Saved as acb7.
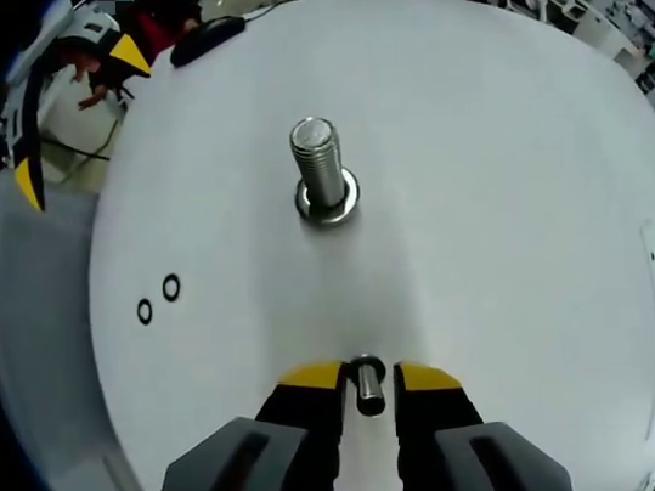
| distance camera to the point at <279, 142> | 0.176 m. |
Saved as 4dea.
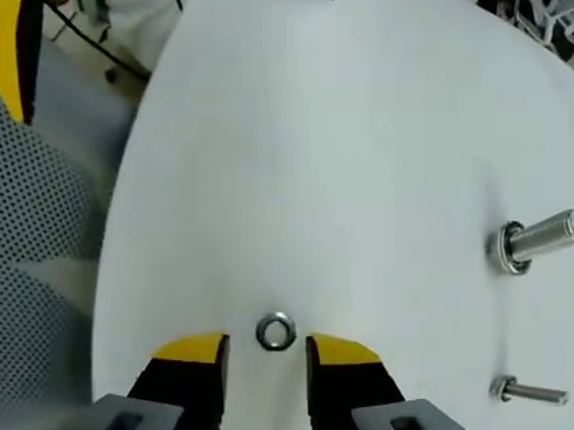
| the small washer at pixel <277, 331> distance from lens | 0.133 m. |
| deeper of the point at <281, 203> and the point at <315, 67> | The point at <315, 67>. |
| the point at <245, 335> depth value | 0.131 m. |
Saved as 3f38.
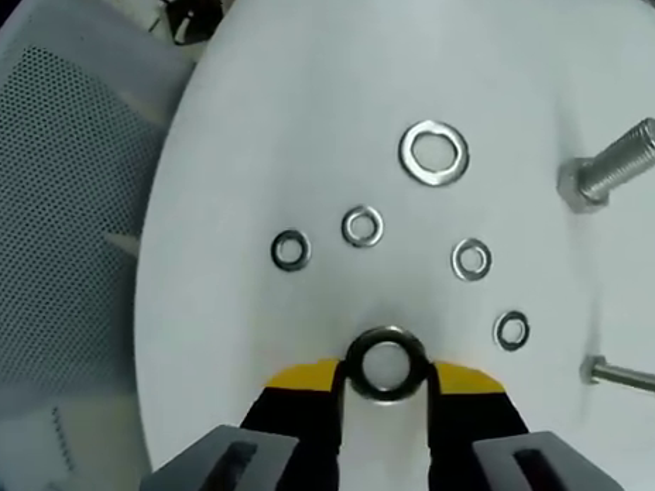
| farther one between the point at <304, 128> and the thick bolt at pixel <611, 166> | The point at <304, 128>. |
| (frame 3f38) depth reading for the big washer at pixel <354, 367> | 0.124 m. |
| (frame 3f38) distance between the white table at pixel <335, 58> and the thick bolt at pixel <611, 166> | 0.164 m. |
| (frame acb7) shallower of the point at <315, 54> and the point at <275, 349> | The point at <275, 349>. |
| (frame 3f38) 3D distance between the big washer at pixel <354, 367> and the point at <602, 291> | 0.136 m. |
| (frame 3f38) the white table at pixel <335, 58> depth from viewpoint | 0.159 m. |
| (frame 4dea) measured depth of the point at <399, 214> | 0.158 m. |
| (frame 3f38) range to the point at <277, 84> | 0.162 m. |
